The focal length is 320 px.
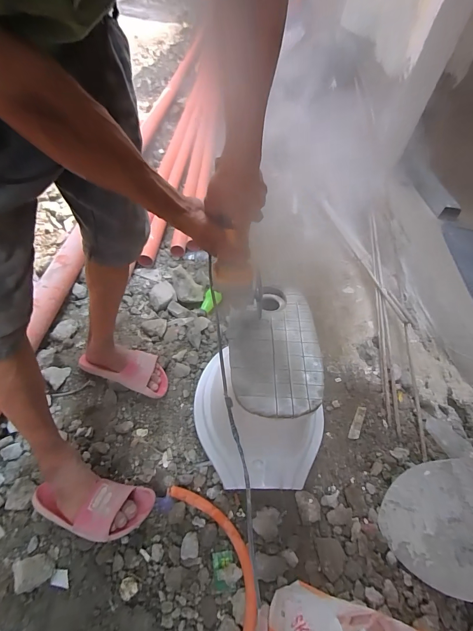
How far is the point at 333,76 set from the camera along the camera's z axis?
1.54 metres

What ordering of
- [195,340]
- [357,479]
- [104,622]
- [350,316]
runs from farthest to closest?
[350,316] → [195,340] → [357,479] → [104,622]

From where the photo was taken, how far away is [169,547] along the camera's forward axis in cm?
64.7

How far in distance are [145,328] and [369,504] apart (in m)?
0.76

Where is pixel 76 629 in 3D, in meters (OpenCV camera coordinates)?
(-0.279, 0.545, 0.554)

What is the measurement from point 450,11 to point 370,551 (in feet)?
5.45

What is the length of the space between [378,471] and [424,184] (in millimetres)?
1218

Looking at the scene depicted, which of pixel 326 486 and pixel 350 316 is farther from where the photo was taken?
pixel 350 316

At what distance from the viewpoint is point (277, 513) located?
0.69 meters

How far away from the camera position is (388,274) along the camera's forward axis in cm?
125.4

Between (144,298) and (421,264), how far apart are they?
1.00m

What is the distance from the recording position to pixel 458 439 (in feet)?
2.76

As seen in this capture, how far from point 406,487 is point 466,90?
1475mm

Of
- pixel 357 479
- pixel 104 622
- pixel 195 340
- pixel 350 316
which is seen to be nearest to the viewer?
pixel 104 622

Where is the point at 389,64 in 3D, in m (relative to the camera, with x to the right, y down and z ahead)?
(0.674, -1.103, 1.399)

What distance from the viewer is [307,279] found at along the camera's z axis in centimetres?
131.8

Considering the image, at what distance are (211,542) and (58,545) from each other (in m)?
0.30

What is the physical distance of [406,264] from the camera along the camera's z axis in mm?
1169

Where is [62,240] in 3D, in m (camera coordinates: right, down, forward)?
(-0.552, -0.239, 1.012)

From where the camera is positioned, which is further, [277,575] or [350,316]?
[350,316]

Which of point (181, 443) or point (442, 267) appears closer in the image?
point (181, 443)

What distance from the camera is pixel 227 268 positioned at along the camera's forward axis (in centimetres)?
56.7

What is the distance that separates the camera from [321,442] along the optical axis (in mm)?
803
